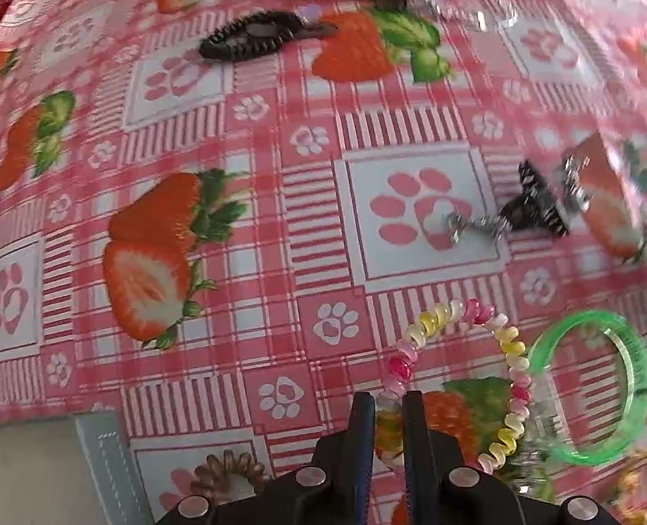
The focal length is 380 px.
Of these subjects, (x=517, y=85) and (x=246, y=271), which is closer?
(x=246, y=271)

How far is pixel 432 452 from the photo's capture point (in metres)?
0.079

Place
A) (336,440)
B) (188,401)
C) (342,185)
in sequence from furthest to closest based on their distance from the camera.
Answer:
(342,185)
(188,401)
(336,440)

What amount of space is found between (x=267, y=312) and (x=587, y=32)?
325mm

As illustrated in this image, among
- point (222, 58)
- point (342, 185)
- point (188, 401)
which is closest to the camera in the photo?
point (188, 401)

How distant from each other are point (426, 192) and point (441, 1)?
16.8cm

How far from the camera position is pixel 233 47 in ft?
0.674

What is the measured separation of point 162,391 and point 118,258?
0.237ft

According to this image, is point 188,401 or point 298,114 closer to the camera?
point 188,401

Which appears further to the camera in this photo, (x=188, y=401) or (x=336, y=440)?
(x=188, y=401)

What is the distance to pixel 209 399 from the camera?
15.9 centimetres

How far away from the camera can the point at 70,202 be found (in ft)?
0.636

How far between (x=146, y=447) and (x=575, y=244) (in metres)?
0.242

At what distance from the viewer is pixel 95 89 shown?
22.0cm

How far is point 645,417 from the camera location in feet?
0.434

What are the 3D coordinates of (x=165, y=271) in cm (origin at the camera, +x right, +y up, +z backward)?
(-7.9, -0.3, -17.7)

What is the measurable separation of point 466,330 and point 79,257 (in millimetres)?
208

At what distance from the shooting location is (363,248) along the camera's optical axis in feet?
0.569

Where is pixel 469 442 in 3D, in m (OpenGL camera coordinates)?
(0.063, -0.080, -0.146)

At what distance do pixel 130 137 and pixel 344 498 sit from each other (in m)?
0.221

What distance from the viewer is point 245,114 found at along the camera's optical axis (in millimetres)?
199

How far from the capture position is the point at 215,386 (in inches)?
6.30

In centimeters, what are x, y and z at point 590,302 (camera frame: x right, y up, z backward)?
(13.6, -1.8, -16.0)
